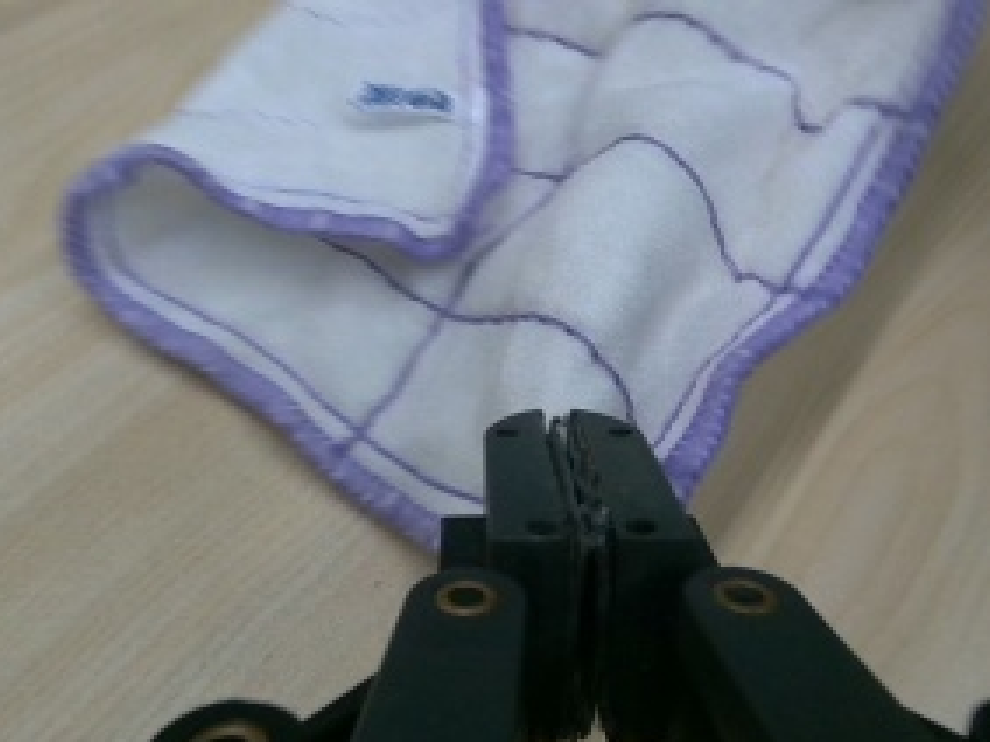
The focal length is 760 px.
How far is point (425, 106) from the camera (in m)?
0.201
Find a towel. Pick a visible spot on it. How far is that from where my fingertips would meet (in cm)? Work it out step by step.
Where the fingertips would meet: at (561, 470), depth ≈ 11.4 cm
Towel: at (477, 211), depth ≈ 18.5 cm
Ahead = object depth - fingertip depth = 18.5 - 11.4 = 7.1 cm
Right of the fingertips ≈ -1.4 cm
Down from the fingertips ≈ -5.8 cm
Straight-line distance = √(ahead² + right² + down²) = √(7.1² + (-1.4)² + (-5.8)²) = 9.3 cm
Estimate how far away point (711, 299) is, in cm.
17.3
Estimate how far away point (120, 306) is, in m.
0.165
